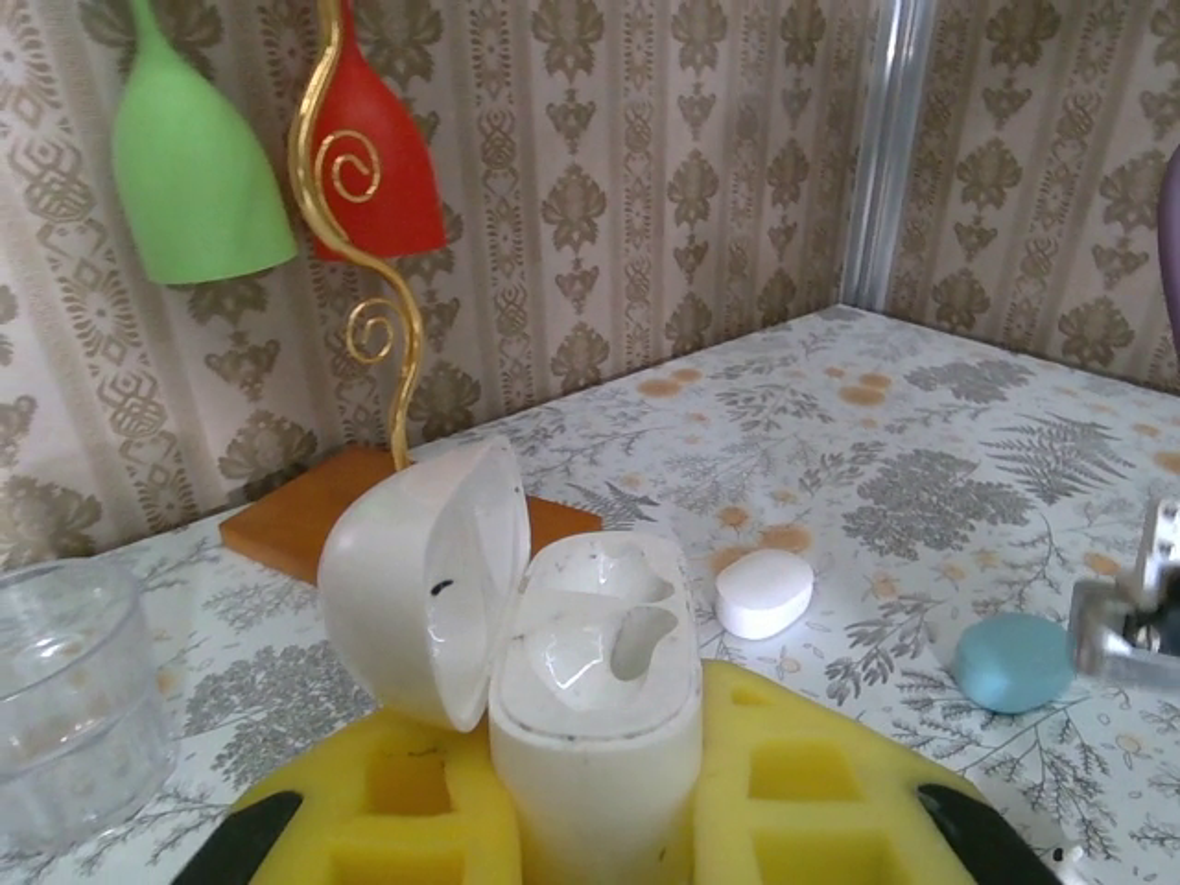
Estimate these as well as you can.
With a close-up lens at one fixed working distance, which of the white pebble case at 766,594 or the lid at 423,581 would take more scanning to image completely? the white pebble case
Is the light-blue case at 1014,659 closer to the image's right edge than to its left edge? yes
